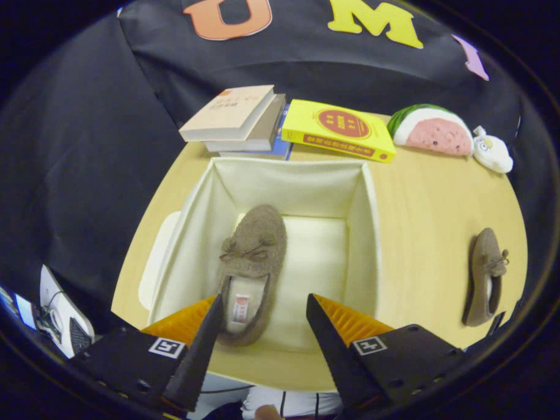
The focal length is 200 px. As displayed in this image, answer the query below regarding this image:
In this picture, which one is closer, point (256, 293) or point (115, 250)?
point (256, 293)

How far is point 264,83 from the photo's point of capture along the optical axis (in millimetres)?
591

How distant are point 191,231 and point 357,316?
17.9 centimetres

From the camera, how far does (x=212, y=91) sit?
62.4cm

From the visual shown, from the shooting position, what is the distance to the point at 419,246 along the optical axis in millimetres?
289

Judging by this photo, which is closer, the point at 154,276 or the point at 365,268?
the point at 365,268

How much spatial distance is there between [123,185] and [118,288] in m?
0.538

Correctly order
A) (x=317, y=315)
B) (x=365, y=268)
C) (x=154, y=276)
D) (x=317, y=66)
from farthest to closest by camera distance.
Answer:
(x=317, y=66), (x=154, y=276), (x=365, y=268), (x=317, y=315)

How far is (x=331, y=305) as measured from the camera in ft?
0.402

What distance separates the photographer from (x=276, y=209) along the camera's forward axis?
0.307 m

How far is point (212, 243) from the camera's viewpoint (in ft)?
0.785

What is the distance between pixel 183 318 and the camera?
0.317 feet

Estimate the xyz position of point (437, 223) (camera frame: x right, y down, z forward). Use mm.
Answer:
(327, 32, 307)

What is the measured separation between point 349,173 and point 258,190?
0.124 meters

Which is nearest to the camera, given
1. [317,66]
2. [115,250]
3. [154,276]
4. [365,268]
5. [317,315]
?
[317,315]

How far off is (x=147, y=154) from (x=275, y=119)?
0.613 m

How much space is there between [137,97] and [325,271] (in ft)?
3.137

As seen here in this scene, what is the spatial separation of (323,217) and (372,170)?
0.646ft

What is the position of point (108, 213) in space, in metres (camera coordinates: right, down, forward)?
(-0.675, 0.014, 0.555)

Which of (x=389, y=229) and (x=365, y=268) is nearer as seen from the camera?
(x=365, y=268)

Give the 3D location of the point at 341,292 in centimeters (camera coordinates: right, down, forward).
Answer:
(9.2, 13.8, 25.7)

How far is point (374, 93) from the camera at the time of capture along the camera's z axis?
21.60 inches

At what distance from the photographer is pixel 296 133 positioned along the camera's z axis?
400 mm
